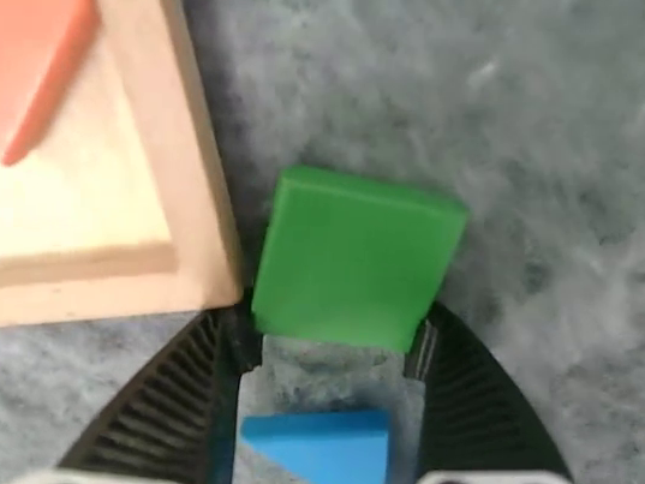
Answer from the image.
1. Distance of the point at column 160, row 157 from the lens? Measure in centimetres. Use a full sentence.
From the viewpoint of this photo, the point at column 160, row 157 is 9.9cm away.
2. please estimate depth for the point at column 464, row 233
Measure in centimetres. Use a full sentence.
From the viewpoint of this photo, the point at column 464, row 233 is 11.2cm away.
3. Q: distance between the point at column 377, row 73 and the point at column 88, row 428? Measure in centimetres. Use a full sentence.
The Euclidean distance from the point at column 377, row 73 to the point at column 88, row 428 measures 7.5cm.
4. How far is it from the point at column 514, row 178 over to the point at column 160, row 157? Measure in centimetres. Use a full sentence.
In the real scene, the point at column 514, row 178 and the point at column 160, row 157 are separated by 6.6cm, point to point.
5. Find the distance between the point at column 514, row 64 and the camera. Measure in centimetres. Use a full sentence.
From the viewpoint of this photo, the point at column 514, row 64 is 9.2cm away.
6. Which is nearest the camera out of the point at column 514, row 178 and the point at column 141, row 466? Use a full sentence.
Comparing the point at column 514, row 178 with the point at column 141, row 466, the nearer to the camera is the point at column 141, row 466.
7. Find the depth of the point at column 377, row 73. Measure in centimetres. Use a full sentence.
The point at column 377, row 73 appears at a camera distance of 9.5cm.
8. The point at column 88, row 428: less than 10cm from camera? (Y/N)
Y
